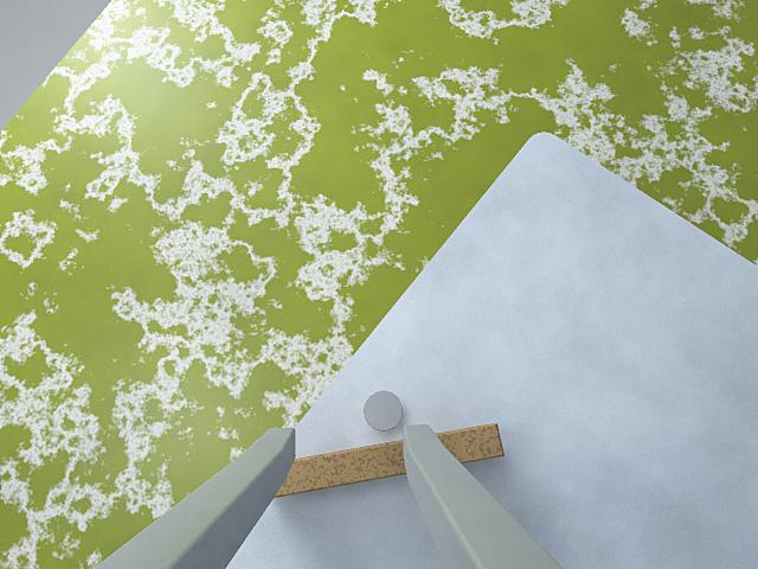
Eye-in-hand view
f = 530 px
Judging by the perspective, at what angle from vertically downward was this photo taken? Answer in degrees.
16
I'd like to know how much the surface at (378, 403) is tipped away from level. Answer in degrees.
0
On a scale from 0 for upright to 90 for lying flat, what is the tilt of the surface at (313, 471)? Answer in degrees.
90
